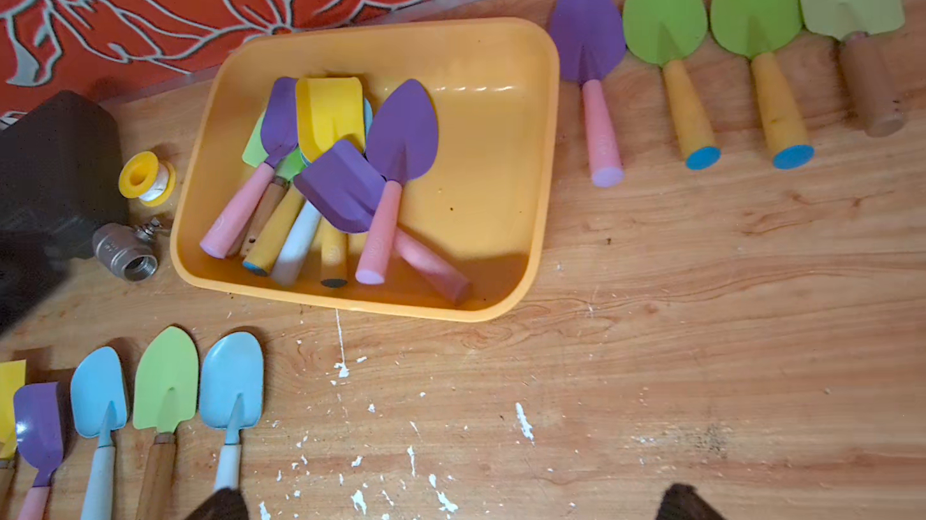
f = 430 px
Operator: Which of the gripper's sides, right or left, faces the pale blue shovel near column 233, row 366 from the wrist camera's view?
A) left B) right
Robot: A
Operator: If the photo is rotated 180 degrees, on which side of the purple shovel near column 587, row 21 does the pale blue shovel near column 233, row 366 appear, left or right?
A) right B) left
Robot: A
